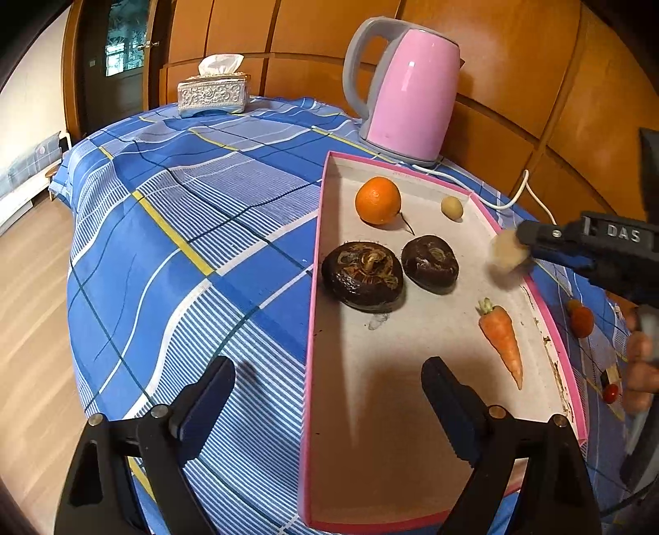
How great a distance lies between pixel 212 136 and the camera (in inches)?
13.08

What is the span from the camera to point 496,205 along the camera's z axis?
0.361 m

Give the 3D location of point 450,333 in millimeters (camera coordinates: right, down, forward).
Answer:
(82, 31, 153)

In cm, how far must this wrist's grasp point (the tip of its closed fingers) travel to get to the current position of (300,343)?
1.5

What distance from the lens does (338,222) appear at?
0.208 meters

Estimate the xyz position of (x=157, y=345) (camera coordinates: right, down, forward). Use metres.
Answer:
(-0.114, 0.039, 0.138)

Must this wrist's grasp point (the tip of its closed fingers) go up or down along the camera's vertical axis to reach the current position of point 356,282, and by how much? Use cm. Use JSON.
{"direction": "up", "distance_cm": 3.7}

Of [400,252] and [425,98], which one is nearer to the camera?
[400,252]

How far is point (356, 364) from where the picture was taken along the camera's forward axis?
0.128 m

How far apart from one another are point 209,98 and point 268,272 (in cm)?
54.7

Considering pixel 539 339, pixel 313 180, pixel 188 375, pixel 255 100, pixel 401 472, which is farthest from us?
pixel 255 100

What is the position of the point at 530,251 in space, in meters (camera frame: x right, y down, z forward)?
(0.154, -0.027, 0.146)

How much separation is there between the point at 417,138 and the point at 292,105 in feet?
1.328

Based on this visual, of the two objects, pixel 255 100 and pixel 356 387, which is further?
pixel 255 100

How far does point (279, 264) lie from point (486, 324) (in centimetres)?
15.0

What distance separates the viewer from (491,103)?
13.09 inches

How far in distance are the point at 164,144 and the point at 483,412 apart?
1.544ft

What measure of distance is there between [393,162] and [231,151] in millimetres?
238

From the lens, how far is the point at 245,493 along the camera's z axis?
0.300 ft

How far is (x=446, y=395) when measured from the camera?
0.274 feet

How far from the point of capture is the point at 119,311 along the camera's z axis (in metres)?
0.154

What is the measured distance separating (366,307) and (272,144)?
0.307m

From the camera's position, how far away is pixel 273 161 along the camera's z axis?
0.284 m

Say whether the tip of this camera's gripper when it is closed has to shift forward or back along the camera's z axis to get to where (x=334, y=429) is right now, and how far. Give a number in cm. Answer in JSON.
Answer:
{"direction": "back", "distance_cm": 2.7}

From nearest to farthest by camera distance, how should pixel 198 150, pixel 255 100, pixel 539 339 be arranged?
1. pixel 539 339
2. pixel 198 150
3. pixel 255 100

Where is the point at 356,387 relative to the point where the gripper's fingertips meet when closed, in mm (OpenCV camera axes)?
(15, 16, -11)

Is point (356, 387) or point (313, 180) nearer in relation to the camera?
point (356, 387)
